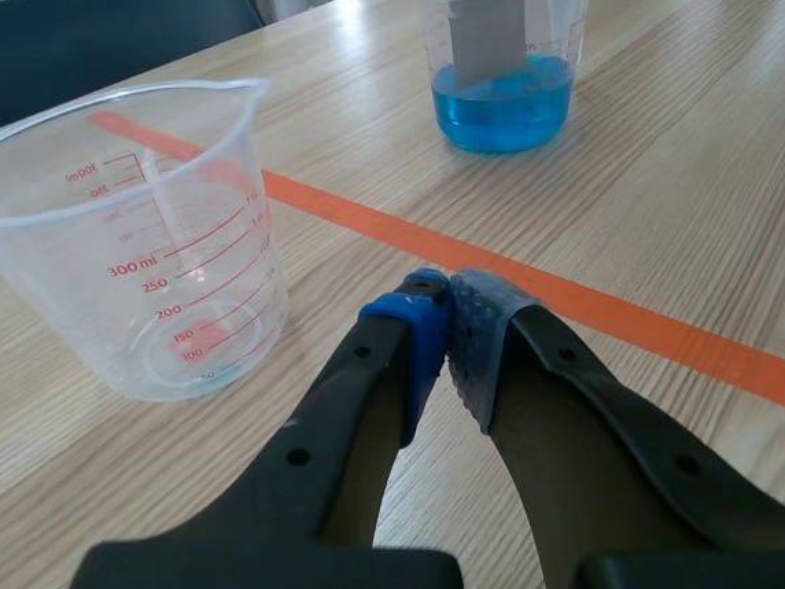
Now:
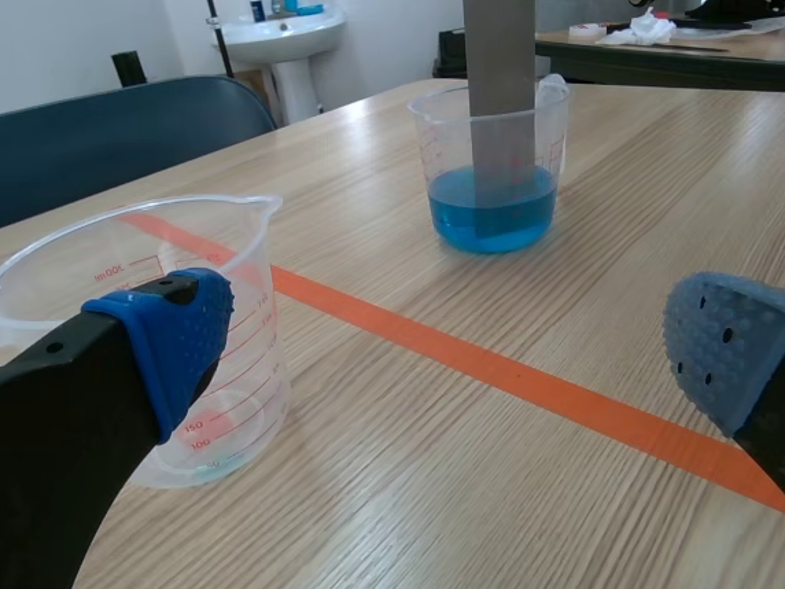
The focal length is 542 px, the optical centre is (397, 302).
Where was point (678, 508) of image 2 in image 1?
[702, 415]
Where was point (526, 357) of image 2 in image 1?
[539, 261]
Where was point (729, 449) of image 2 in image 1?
[757, 354]
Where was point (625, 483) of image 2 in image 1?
[645, 390]
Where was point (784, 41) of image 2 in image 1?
out of view
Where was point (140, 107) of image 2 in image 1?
[113, 2]
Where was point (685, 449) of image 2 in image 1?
[709, 354]
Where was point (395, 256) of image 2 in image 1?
[397, 157]
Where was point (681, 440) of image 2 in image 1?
[705, 345]
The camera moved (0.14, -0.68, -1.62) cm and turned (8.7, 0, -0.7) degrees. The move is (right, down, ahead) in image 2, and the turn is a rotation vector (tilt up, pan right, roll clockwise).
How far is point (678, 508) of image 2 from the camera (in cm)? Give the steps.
Match in image 1: (702, 415)
Lens distortion: small
With the camera's turn undone = (702, 415) rotated by (-8.7, 0, 0.7) degrees = (714, 508)
Disparity in x = 714 - 678 = 36 px
Pixels from centre = 714 - 397 = 317 px
Depth = (focal length * move right - pixels from centre * move ahead) / disparity = (542 * 0.14 - 317 * (-1.62)) / 36 = (75.88 - (-513.54)) / 36 = 589.42 / 36 = 16.4 cm
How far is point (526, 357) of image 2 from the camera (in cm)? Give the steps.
Match in image 1: (539, 261)
Lens distortion: small
With the camera's turn undone = (539, 261) rotated by (-8.7, 0, 0.7) degrees = (539, 345)
Disparity in x = 539 - 526 = 13 px
Pixels from centre = 539 - 397 = 142 px
Depth = (focal length * move right - pixels from centre * move ahead) / disparity = (542 * 0.14 - 142 * (-1.62)) / 13 = (75.88 - (-230.04)) / 13 = 305.92 / 13 = 23.5 cm
